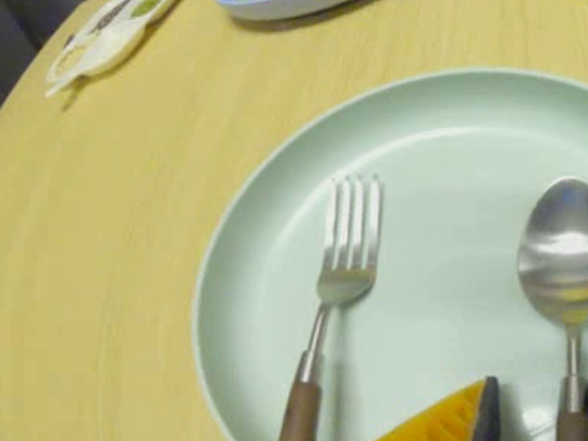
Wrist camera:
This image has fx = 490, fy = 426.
What depth would a depth sensor at the camera report for the matching fork @ x=332, y=302?
[A] 0.398 meters [B] 0.042 meters [C] 0.188 meters [D] 0.089 meters
Answer: C
how far away is the matching fork @ x=332, y=302 from the pale green round plate @ x=477, y=135
[A] 0.447 meters [B] 0.102 meters [C] 0.049 meters [D] 0.214 meters
Answer: B
More than 0.4 meters between the camera and the pale green round plate @ x=477, y=135?
[A] Yes [B] No
Answer: B
Compute the depth of the spot at pixel x=448, y=231 in camera coordinates.
[A] 0.315 meters [B] 0.185 meters
Answer: B
Is the spot at pixel x=161, y=106 farther from the camera than the spot at pixel x=552, y=170?
[A] No [B] Yes
Answer: B
